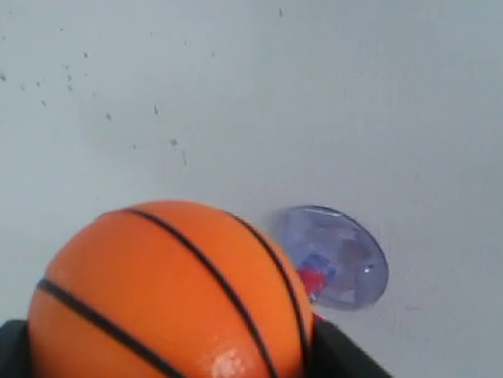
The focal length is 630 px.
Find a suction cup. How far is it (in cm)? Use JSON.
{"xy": [332, 256], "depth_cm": 21.9}
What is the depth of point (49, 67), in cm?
26.1
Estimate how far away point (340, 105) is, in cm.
19.3
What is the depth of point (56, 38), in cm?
25.1
